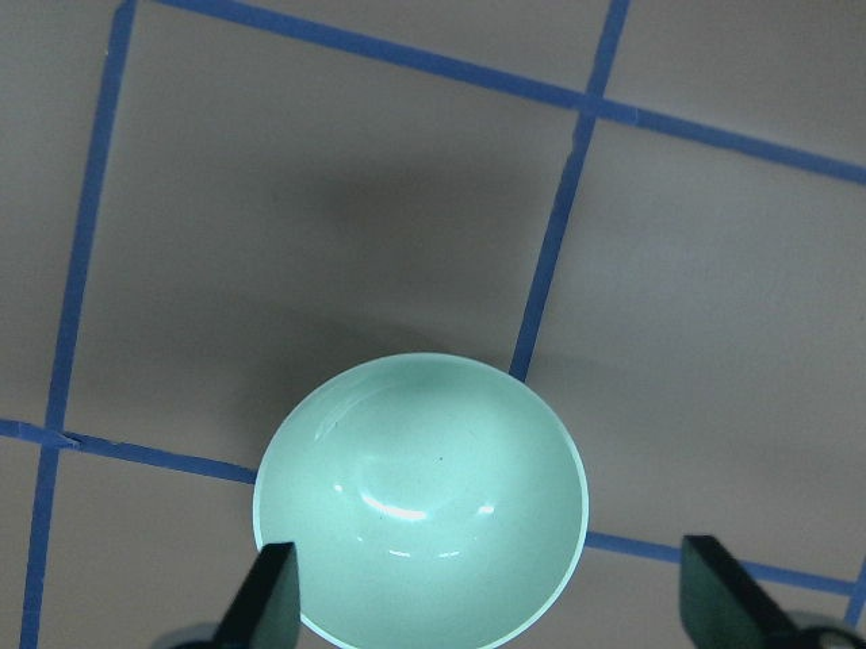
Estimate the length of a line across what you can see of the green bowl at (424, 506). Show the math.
Actual span ≈ 15.4 cm
Opposite edges: (253, 500), (587, 500)
Span in pixels = 587 - 253 = 334 px
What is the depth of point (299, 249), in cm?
32.7
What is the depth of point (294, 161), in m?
0.318
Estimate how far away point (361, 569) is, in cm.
32.1
